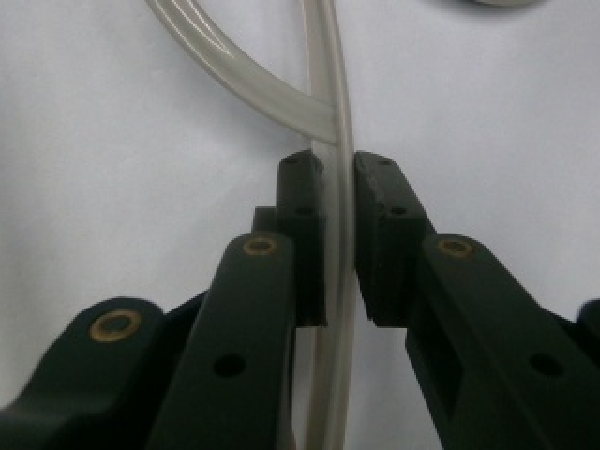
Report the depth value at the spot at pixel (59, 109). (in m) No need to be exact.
Approximately 0.11 m.
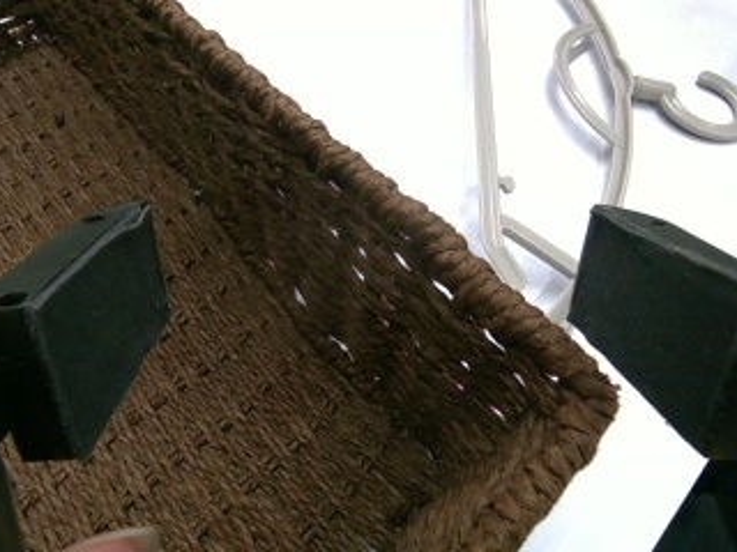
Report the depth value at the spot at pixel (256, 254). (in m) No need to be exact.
Approximately 0.24 m.
